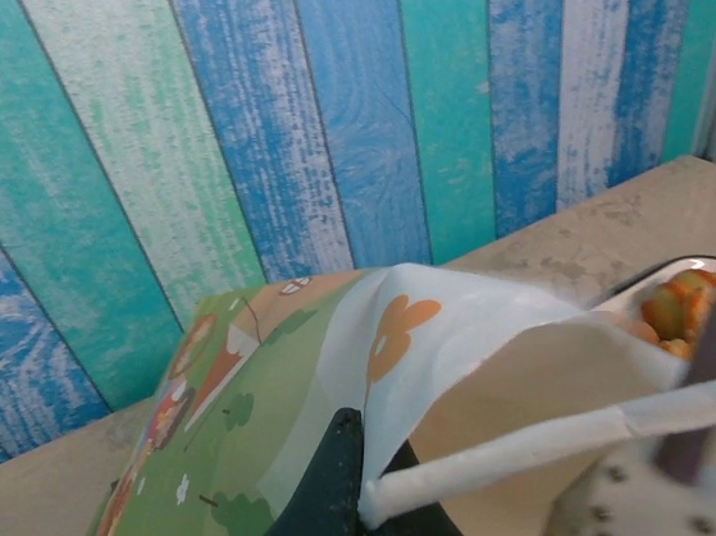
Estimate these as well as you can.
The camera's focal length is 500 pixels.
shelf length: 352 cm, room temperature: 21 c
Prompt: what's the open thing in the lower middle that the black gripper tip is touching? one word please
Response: bag

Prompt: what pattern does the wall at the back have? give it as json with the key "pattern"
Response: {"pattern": "painted wood planks"}

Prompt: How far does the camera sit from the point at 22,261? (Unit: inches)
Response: approximately 16.0 in

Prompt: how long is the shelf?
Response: 352 cm

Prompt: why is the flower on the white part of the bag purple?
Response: the flower on the bag is actually orange, not purple.

